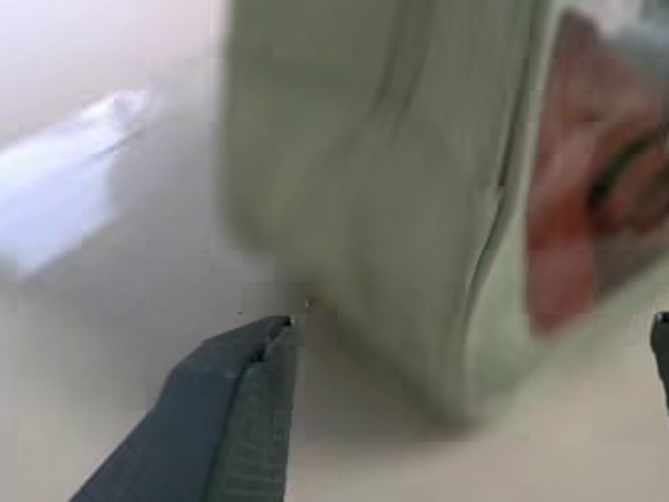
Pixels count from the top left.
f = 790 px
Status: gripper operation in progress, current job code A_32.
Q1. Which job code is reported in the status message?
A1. A_32

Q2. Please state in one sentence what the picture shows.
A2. The picture shows a close, blurred view of a pale green object with a reddish section, seen between dark gripper fingers against a light surface.

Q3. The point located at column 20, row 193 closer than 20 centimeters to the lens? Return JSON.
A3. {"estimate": false}

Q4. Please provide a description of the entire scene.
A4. A blurred, pale green object with a reddish and brown area on its right side extends down from the top of the view. Dark gripper fingers appear at the lower left and at the right edge. The background is a pale, plain surface with a bright white patch on the left.

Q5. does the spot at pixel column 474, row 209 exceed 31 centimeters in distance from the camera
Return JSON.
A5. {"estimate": false}

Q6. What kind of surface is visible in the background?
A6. A plain, pale surface

